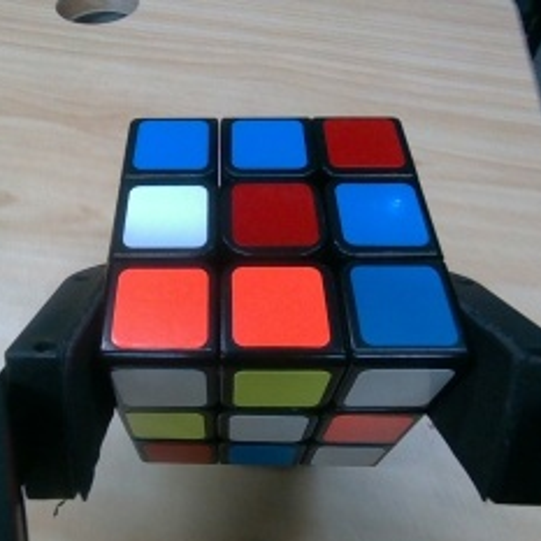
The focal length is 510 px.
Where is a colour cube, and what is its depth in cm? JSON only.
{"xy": [282, 347], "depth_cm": 7.1}
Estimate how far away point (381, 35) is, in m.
0.283
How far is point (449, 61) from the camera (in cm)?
26.9
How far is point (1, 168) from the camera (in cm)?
21.7
